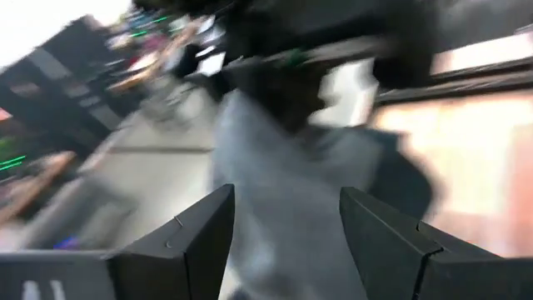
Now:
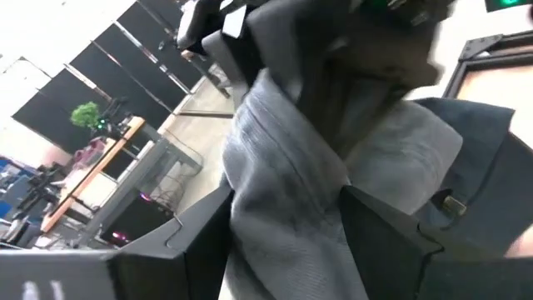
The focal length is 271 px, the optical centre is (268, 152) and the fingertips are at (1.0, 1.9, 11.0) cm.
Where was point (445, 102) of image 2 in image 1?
[364, 128]
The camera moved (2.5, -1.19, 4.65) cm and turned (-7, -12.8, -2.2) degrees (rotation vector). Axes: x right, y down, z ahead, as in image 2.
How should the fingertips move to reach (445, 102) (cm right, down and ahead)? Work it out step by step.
In image 1: (364, 128)
Lens distortion: small
Without the rotation = (364, 128) rotated by (7, 12.8, 2.2) degrees = (444, 95)
Disparity in y = 95 − 102 = -7 px, too small to triangulate
Estimated depth ≈ 28.5 cm
Right of the camera ≈ 18.9 cm
Down from the camera ≈ -5.4 cm
Offset = (right, down, depth) − fingertips = (18.9, -5.4, 28.5) − (1.0, 1.9, 11.0) = (17.9, -7.3, 17.5) cm
Would the fingertips close on that exact spot? no
